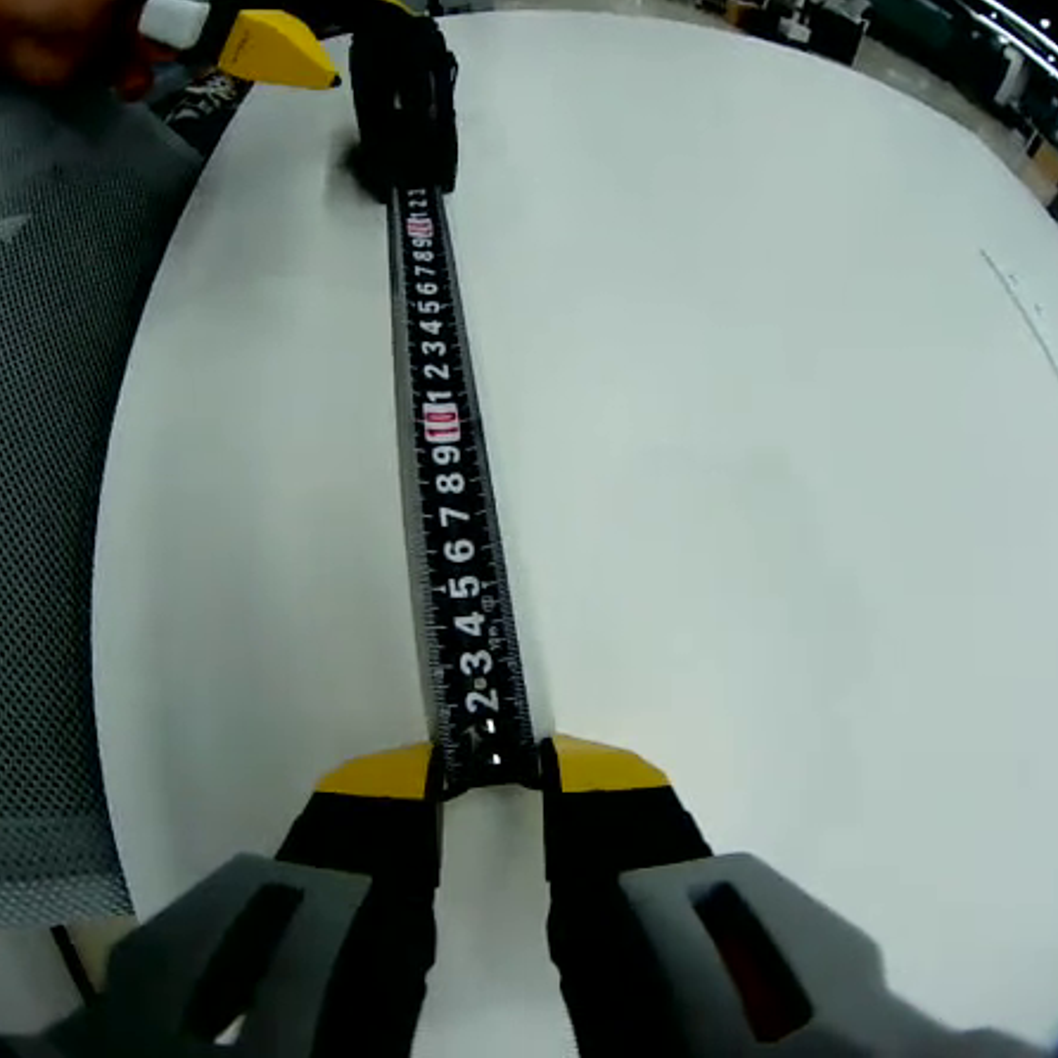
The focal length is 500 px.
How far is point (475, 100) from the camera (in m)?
0.251
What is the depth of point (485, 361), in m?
0.171
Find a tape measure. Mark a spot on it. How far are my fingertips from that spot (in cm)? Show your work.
Where the fingertips would meet: pixel (509, 735), depth ~ 12.5 cm
Tape measure: pixel (463, 596), depth ~ 13.2 cm
Forward = object depth - fingertip depth = 13.2 - 12.5 = 0.7 cm
Right of the fingertips ~ -1.2 cm
Down from the fingertips ~ -3.8 cm
Straight-line distance = sqrt(forward**2 + right**2 + down**2) = sqrt(0.7**2 + (-1.2)**2 + (-3.8)**2) = 4.0 cm
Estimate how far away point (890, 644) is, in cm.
13.1
